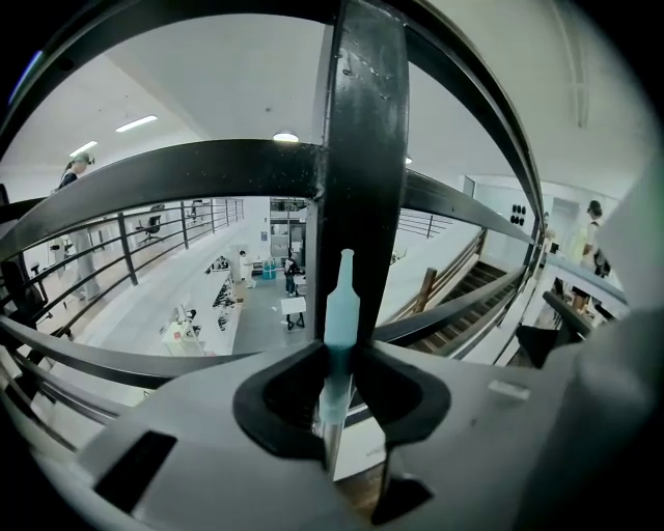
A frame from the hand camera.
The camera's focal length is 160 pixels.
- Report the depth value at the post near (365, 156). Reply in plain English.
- The range from the camera to the post near (365, 156) is 8.3 cm.
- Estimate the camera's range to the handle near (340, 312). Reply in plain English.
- In camera coordinates, the handle near (340, 312) has a depth of 9.4 cm.
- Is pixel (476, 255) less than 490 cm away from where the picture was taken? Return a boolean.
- true
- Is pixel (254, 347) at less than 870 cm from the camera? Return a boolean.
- true
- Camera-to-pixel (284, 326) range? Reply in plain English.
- Looking through the camera, pixel (284, 326) is about 444.6 cm away.
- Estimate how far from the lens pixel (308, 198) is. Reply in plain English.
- Relative to the camera, pixel (308, 198) sits at a depth of 9.3 cm.
